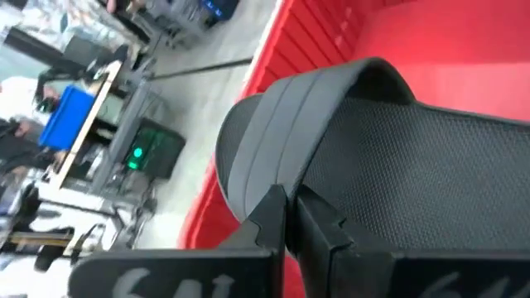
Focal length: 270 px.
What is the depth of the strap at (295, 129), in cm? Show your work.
Actual size ≈ 9.3 cm
Edges: (228, 184), (382, 60)
Apparent size = √((382 − 228)² + (184 − 60)²) = 198 px
Depth = focal length × actual size / apparent size = 270 × 9.3 / 198 = 12.7 cm
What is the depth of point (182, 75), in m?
3.17
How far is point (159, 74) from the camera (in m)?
3.77
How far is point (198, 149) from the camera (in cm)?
235.4
